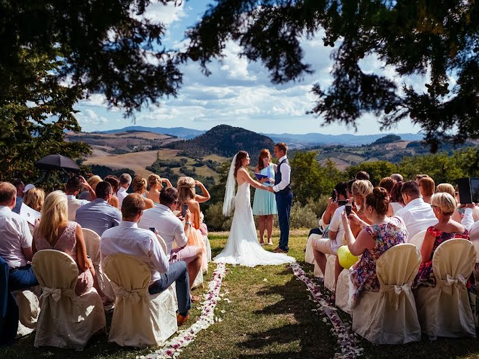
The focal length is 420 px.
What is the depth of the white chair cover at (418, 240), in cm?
531.2
